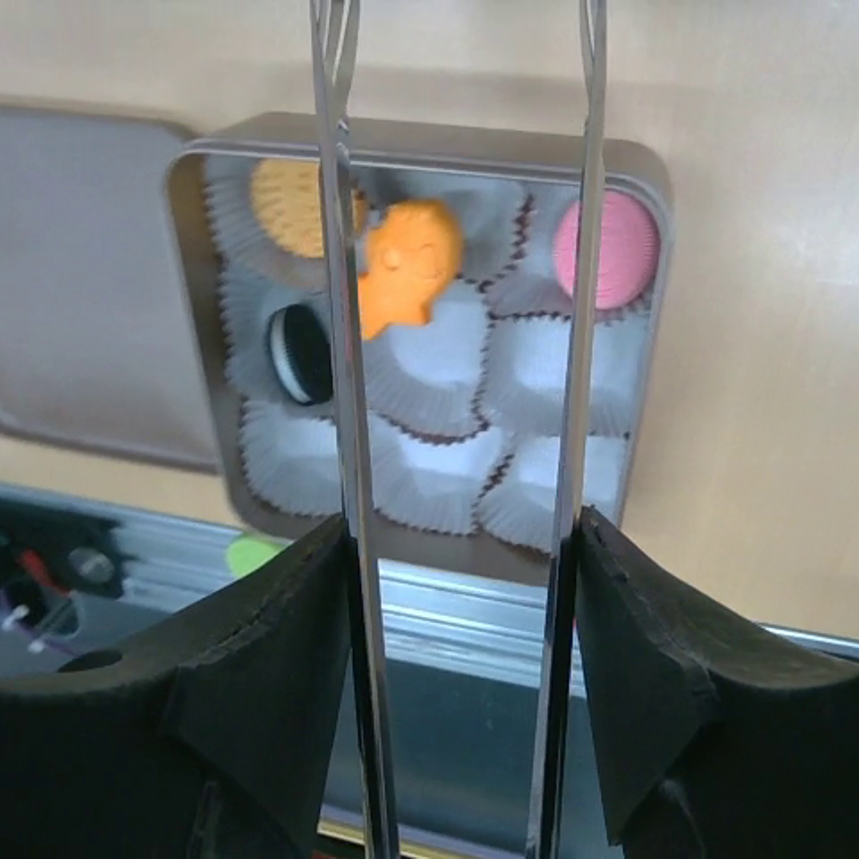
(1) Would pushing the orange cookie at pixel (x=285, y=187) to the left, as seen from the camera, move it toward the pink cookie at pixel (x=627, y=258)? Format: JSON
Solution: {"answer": "no"}
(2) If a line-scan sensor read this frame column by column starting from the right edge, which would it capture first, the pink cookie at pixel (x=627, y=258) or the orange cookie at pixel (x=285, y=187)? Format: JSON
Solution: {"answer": "the pink cookie"}
